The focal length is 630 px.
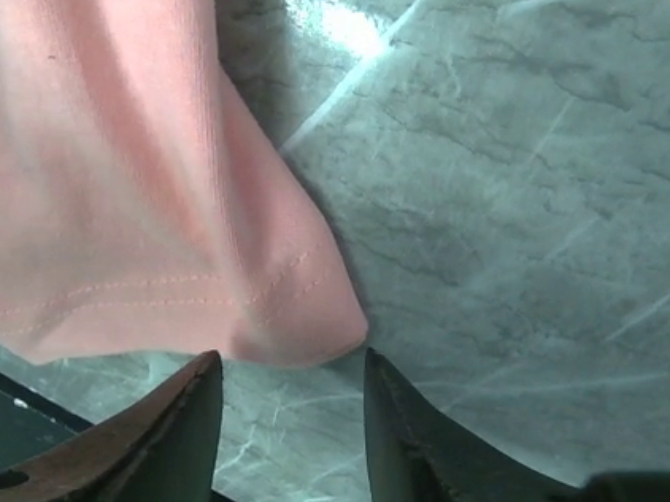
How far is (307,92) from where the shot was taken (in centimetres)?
13.0

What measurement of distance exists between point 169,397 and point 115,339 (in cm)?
6.2

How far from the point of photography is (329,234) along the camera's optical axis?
0.458ft

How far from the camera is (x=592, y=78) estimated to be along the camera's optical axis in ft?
0.370

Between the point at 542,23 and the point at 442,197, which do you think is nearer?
the point at 542,23

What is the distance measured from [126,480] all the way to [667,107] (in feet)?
0.346

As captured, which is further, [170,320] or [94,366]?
[94,366]

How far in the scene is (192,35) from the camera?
4.35 inches

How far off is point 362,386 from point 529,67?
0.289 ft

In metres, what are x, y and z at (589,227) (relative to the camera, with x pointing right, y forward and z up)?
(0.050, 0.125, 0.004)

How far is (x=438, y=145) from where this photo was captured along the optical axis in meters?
0.127

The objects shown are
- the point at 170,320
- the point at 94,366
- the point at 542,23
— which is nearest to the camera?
the point at 542,23

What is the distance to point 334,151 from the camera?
13.4 centimetres

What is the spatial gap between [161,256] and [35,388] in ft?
0.340

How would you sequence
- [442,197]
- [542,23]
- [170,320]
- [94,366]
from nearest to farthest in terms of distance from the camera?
[542,23], [442,197], [170,320], [94,366]

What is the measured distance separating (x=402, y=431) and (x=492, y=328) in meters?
0.057

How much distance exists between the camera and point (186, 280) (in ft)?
0.477

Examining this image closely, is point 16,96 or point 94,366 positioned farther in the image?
point 94,366

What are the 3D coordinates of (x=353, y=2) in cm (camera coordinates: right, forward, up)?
(0.3, 11.9, 4.6)

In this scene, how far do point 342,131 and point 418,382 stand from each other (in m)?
0.066

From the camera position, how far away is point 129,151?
4.86 inches

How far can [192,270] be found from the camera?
14.3 cm

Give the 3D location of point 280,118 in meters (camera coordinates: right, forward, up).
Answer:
(-0.012, 0.135, 0.028)
